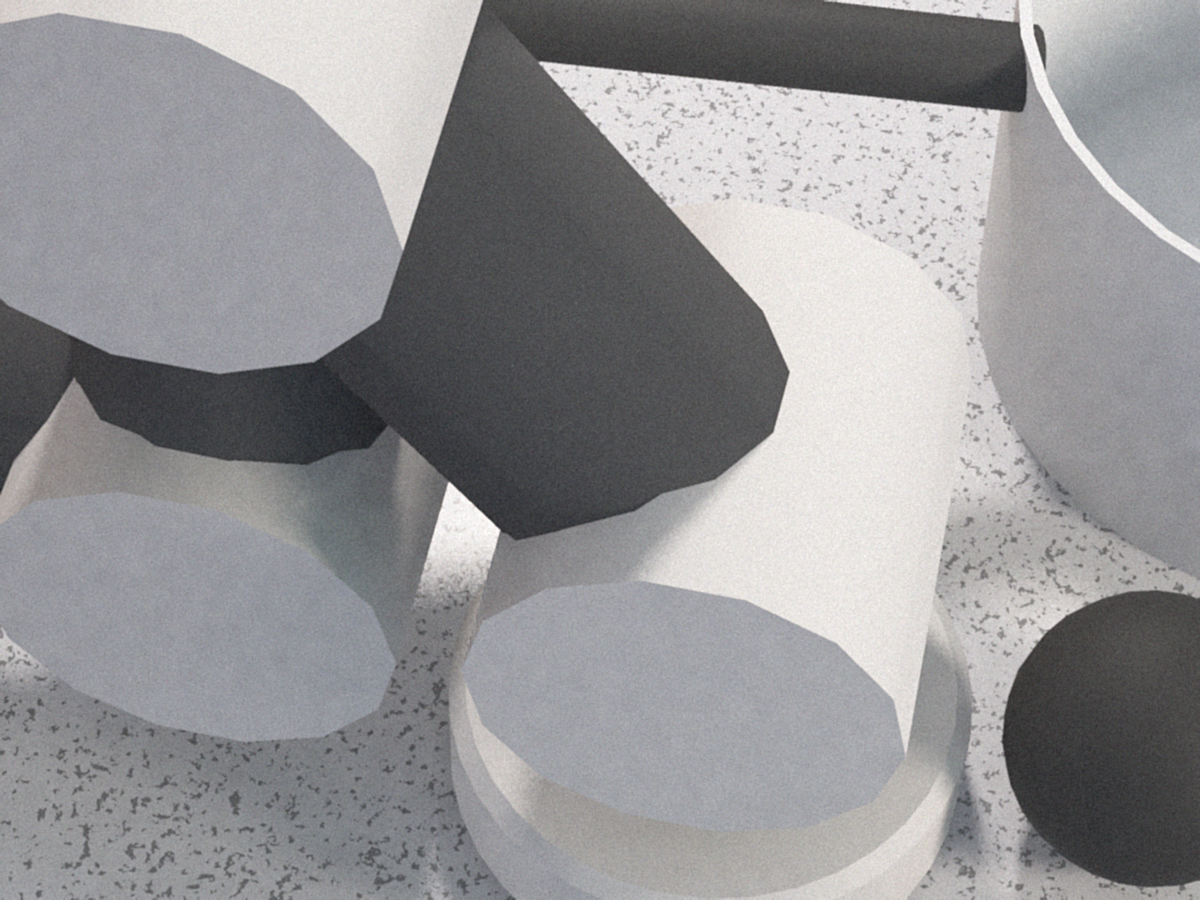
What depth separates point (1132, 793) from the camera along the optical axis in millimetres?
712

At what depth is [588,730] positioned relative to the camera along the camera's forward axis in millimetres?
681

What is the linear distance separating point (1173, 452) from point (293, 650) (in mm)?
228

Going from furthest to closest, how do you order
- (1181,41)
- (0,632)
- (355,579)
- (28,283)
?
(1181,41) > (0,632) > (355,579) > (28,283)

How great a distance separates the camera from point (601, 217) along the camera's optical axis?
62.0 centimetres

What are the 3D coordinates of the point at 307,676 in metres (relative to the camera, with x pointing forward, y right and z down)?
(0.704, -0.065, 0.050)

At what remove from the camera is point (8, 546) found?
68.6 cm

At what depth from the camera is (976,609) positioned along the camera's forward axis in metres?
0.806

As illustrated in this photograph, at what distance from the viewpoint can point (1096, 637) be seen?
2.379 feet

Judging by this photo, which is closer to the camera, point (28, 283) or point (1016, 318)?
point (28, 283)

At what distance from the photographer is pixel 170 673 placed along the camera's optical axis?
2.347ft

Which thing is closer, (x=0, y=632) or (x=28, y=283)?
(x=28, y=283)

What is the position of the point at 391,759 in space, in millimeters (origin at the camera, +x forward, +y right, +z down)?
(777, -51, 76)

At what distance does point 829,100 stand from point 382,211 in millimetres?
372

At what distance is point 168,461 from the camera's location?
0.665m

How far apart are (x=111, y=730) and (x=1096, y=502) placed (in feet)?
0.843

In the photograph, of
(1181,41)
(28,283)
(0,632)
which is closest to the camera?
(28,283)

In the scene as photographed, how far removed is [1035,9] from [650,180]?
0.127 meters

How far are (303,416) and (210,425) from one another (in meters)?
0.019

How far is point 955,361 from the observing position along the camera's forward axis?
0.701m

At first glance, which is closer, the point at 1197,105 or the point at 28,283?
the point at 28,283

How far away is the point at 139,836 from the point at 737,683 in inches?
7.16

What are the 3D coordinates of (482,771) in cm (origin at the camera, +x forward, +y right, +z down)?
(73.6, -2.7, 7.4)
